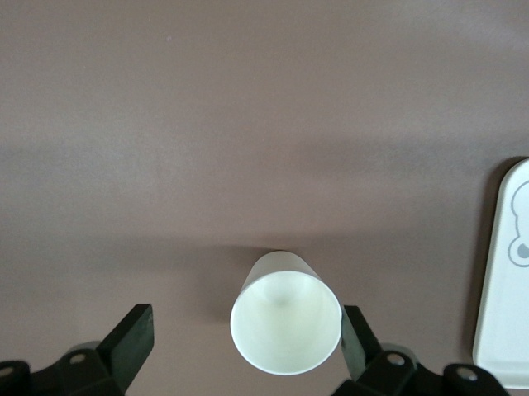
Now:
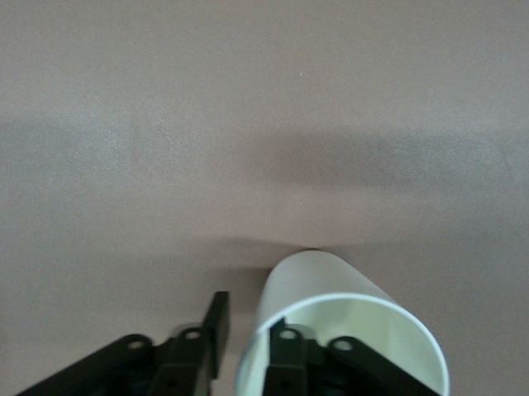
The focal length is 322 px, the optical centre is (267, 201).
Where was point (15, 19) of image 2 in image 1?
[84, 115]
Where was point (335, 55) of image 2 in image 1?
[284, 127]
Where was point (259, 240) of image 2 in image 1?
[242, 246]
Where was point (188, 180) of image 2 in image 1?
[194, 209]
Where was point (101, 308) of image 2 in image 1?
[140, 296]
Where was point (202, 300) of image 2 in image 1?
[207, 287]
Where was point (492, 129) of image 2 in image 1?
[386, 168]
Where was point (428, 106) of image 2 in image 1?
[345, 155]
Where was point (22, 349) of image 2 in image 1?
[88, 326]
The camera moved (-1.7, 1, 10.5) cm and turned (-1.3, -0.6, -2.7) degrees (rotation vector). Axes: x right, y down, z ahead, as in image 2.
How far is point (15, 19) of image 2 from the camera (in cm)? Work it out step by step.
Match in image 1: (84, 115)
Lens distortion: small
Corrected for the turn = (84, 115) rotated by (1.3, 0.6, 2.7) degrees = (92, 99)
Shift in y = 99 - 19 = 80 px
Pixels from centre = 99 - 201 = -102 px
Depth = (focal length * move down - pixels from centre * move ahead) / shift = (322 * 1 - (-102) * 10.5) / 80 = (322 - (-1071)) / 80 = 1393 / 80 = 17.4 cm
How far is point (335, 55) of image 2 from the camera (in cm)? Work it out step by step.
Match in image 1: (284, 127)
Lens distortion: small
Corrected for the turn = (284, 127) rotated by (1.3, 0.6, 2.7) degrees = (291, 120)
Shift in y = 120 - 55 = 65 px
Pixels from centre = 120 - 201 = -81 px
Depth = (focal length * move down - pixels from centre * move ahead) / shift = (322 * 1 - (-81) * 10.5) / 65 = (322 - (-850.5)) / 65 = 1172.5 / 65 = 18.0 cm
